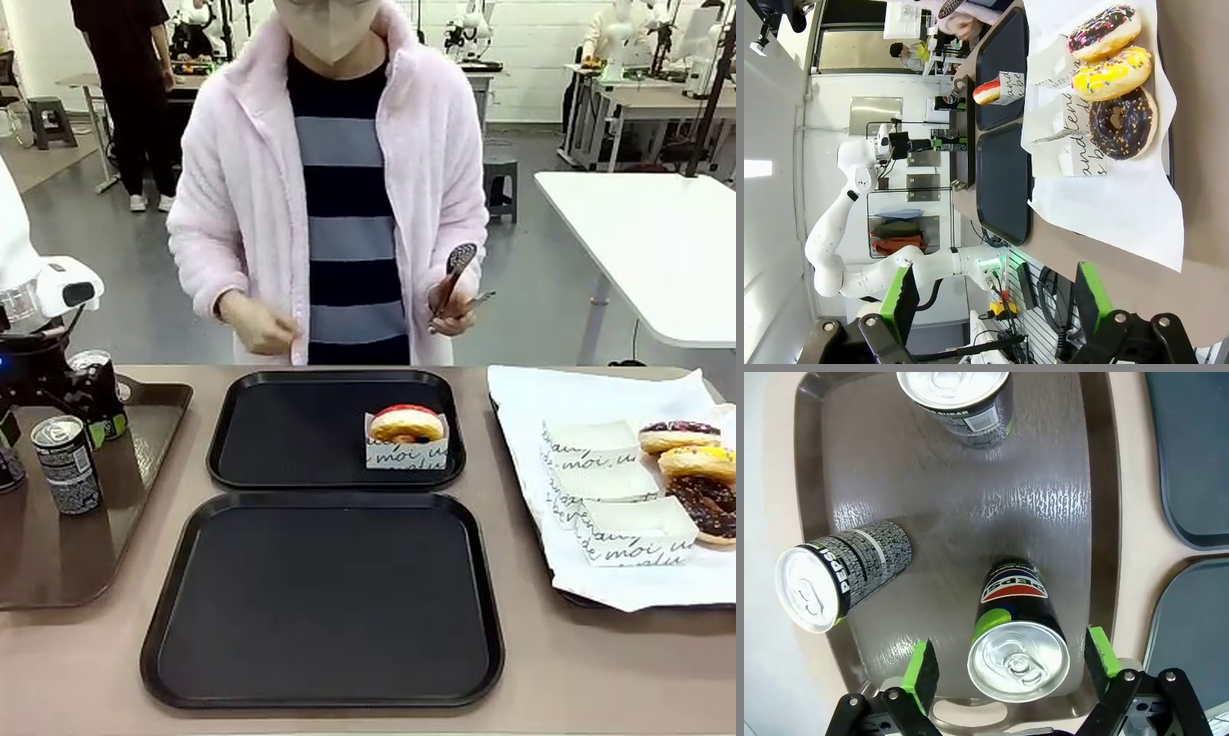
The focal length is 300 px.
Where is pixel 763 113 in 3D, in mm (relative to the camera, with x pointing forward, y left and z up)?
(2092, 2018, 619)

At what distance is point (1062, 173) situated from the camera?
40.1 cm

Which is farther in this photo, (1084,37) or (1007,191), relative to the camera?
(1007,191)

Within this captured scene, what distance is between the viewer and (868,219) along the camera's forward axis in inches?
142.37

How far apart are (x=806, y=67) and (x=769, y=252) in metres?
2.128

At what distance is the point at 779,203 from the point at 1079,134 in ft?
10.406

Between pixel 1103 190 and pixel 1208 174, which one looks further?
pixel 1103 190

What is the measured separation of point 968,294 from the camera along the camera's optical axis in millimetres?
3895

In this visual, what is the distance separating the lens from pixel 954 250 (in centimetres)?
109.2

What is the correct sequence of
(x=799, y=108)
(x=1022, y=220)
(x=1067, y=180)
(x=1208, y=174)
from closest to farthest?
(x=1208, y=174), (x=1067, y=180), (x=1022, y=220), (x=799, y=108)

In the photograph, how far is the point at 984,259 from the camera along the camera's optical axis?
1083mm

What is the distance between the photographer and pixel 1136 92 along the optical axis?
0.262 m

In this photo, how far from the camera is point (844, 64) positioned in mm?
3368

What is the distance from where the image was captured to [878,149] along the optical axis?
0.887 m

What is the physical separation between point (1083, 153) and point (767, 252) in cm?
297.6

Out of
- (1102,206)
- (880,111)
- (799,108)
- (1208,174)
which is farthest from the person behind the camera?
(880,111)

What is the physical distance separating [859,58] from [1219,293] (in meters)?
4.130

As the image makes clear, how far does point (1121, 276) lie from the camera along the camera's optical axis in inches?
13.24

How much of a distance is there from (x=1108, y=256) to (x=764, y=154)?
114.19 inches

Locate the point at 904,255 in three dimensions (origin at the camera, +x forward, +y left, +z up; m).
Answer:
(1.008, 0.293, -0.260)

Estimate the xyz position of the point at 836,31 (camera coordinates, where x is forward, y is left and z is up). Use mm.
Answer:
(3263, 2009, 2017)

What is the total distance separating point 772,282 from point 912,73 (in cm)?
296.6

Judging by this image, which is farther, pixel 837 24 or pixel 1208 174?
pixel 837 24
